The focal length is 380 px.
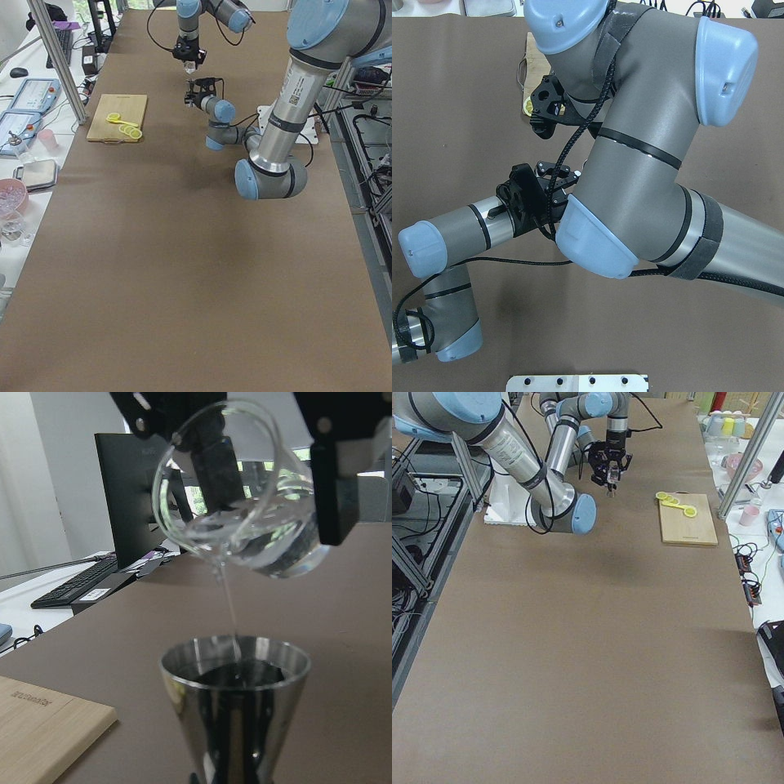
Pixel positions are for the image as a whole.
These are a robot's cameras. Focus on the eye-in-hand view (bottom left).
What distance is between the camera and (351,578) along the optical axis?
0.75 metres

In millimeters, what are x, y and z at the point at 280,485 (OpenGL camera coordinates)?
(28, 34, -127)

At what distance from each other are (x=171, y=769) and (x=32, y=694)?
0.749 feet

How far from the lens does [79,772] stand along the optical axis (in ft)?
1.23

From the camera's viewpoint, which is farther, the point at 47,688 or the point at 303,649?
the point at 303,649

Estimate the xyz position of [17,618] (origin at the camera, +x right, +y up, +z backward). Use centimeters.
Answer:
(-50.4, -8.7, -108.2)

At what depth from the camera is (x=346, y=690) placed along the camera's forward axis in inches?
17.01

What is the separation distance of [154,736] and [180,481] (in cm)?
33.9

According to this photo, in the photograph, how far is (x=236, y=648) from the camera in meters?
0.14

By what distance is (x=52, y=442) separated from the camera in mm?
2211

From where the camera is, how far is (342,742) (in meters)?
0.36

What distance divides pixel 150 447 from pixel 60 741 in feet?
3.01

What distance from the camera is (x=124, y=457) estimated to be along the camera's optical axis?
942 mm

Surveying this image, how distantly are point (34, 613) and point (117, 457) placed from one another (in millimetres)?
508

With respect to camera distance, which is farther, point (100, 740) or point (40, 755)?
point (100, 740)

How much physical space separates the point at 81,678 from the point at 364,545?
752 mm

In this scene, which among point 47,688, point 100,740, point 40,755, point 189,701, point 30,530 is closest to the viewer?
point 189,701

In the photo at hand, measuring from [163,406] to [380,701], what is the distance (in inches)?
15.22

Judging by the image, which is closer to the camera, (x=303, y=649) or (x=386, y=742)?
(x=386, y=742)

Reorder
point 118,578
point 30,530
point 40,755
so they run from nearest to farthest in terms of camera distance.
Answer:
point 40,755 → point 118,578 → point 30,530

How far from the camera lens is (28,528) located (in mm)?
2428

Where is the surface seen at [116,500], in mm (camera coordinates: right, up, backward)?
(-188, 208, -904)

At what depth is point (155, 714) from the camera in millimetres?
440
